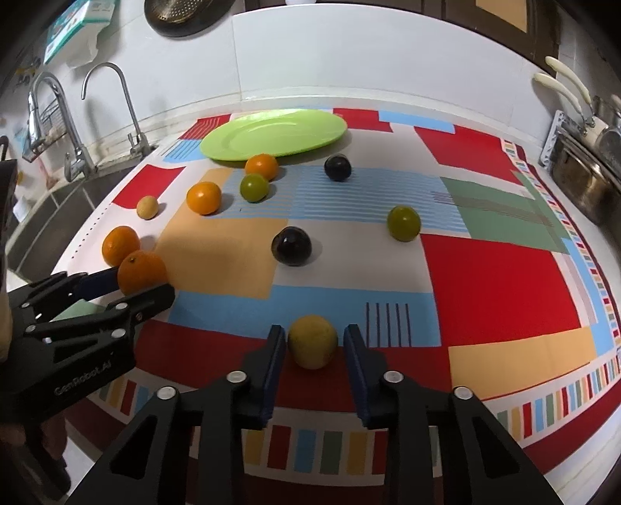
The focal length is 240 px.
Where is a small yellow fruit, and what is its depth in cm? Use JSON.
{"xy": [313, 341], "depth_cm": 11.1}
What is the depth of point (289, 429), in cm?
10.2
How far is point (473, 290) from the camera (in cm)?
14.9
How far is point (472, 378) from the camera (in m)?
0.110
